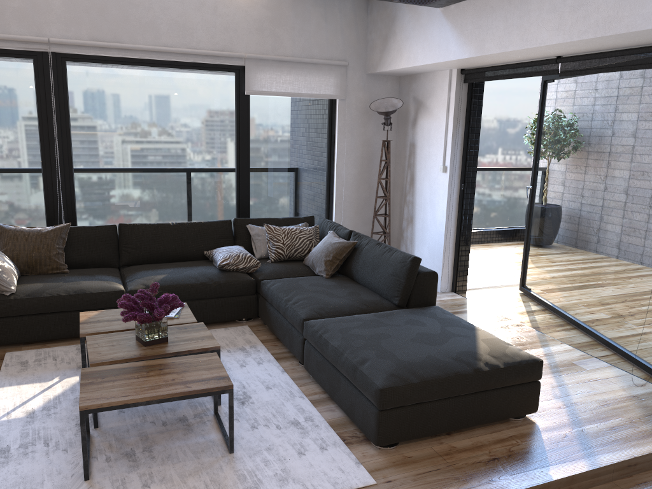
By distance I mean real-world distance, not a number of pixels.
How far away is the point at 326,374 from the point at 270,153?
294 cm

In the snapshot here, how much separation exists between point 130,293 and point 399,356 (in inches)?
83.3

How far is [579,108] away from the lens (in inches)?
181

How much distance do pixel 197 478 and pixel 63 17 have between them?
12.8ft

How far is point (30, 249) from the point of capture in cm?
419

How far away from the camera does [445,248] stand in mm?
5301

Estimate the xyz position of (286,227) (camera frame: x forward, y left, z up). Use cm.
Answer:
(490, 35, 22)

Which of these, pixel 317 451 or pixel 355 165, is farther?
pixel 355 165

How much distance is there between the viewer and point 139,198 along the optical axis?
5.17 metres

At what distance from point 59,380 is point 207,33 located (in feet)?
10.6

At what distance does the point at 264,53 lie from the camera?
525cm

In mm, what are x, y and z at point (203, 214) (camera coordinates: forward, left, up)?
(5431, 1179, 375)

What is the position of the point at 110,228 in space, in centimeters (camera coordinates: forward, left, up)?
(461, 176, 20)

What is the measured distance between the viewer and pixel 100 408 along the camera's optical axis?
238 centimetres

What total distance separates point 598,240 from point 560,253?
565 millimetres

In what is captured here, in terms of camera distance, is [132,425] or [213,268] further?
[213,268]

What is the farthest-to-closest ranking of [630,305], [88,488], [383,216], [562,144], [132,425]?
[383,216], [562,144], [630,305], [132,425], [88,488]

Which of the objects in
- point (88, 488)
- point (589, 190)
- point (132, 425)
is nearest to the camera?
point (88, 488)

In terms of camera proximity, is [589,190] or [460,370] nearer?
[460,370]

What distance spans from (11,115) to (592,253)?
481cm

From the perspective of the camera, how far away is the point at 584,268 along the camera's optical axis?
4.53m

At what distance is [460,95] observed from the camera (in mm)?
5030

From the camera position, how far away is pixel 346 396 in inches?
117
